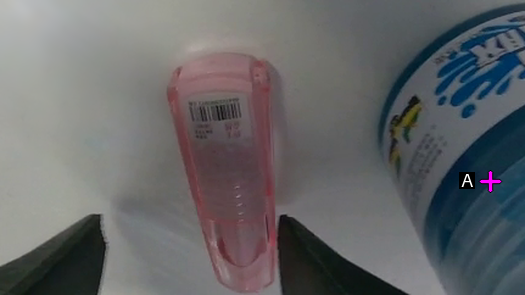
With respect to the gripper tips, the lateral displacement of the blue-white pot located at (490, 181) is 5.8 cm right.
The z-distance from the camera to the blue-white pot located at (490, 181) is 8.7 cm.
